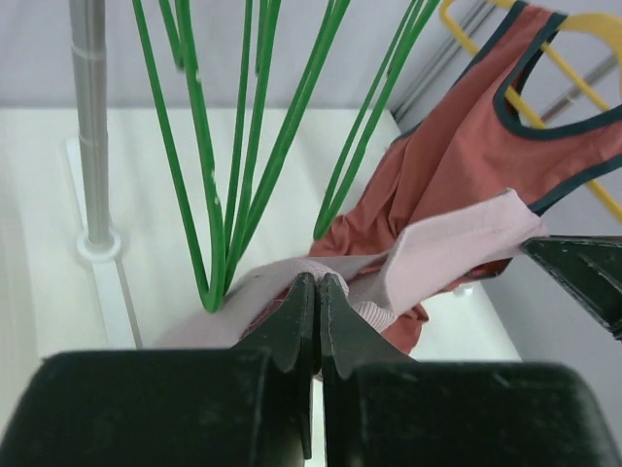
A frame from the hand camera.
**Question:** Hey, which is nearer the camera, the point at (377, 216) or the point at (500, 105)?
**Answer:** The point at (500, 105) is closer to the camera.

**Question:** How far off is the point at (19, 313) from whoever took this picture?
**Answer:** Looks like 471 mm.

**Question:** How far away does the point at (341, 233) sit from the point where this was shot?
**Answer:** About 684 mm.

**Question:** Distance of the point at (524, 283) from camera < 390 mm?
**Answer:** no

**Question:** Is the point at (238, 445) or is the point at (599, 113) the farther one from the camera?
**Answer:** The more distant is the point at (599, 113).

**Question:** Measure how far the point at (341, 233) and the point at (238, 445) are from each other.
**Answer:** approx 655 mm

